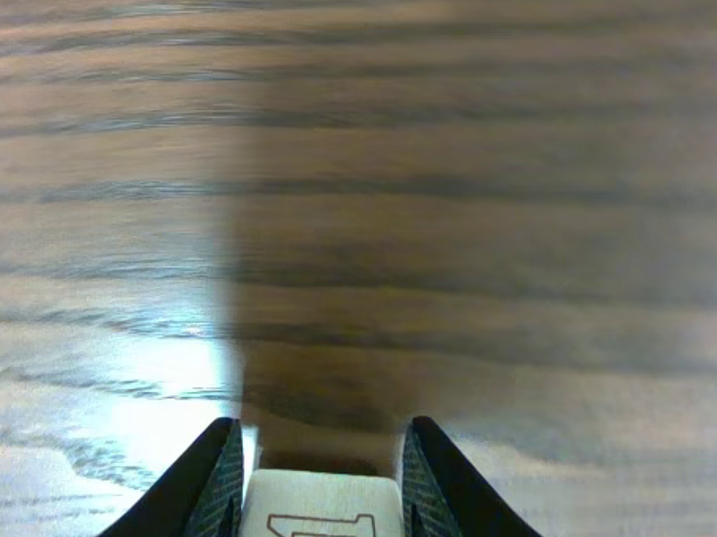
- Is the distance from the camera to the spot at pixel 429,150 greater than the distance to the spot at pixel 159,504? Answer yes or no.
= Yes
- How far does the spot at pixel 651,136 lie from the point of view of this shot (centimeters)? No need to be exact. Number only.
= 9
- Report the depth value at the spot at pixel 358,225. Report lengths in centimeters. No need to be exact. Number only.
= 9
